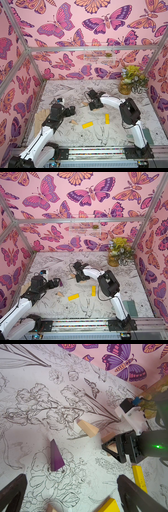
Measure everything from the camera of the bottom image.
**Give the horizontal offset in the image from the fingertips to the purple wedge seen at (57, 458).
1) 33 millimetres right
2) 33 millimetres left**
2

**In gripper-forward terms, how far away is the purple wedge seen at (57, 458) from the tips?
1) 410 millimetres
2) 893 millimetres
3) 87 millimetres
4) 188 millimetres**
3

